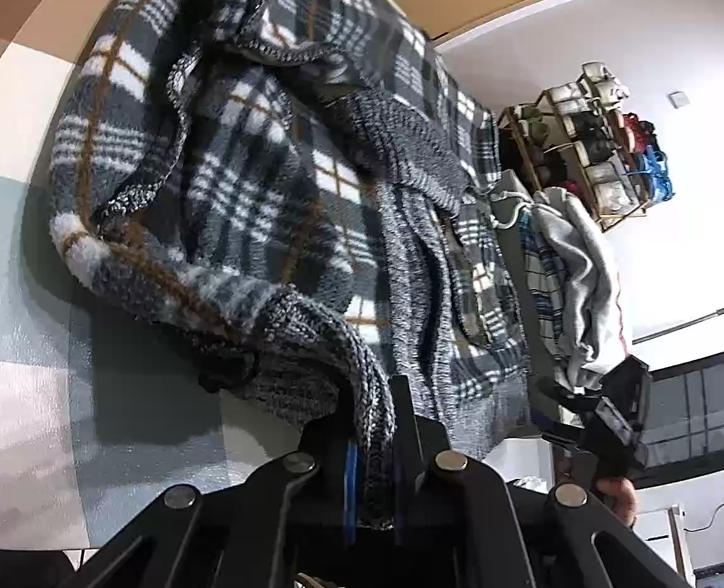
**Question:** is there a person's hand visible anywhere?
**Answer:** yes, part of a hand shows near the black device on the right.

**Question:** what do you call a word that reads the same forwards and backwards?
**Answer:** it's called a palindrome.

**Question:** how far away is the shoe rack seen at (x=592, y=145) from the camera in this shot
Reply in plain English.
**Answer:** From where the picture was taken, the shoe rack seen at (x=592, y=145) is about 118.8 centimetres away.

**Question:** Is the separation between the large plaid fleece jacket seen at (x=247, y=164) and the camera under 9 centimetres? (yes/no)
**Answer:** No

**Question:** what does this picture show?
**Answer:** it shows a black gripper holding part of a plaid fleece jacket, with more clothes and a shoe rack in the background.

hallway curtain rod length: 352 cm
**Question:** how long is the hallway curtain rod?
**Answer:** the hallway curtain rod is 352 cm long.

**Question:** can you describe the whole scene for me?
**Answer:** a dark plaid fleece jacket with knitted trim is spread over a surface with big coloured patches, and a black gripper at the bottom has hold of part of it. off to the right there's a pile of other clothes, a rack full of shoes by a pale wall, and another black device with a hand near it.

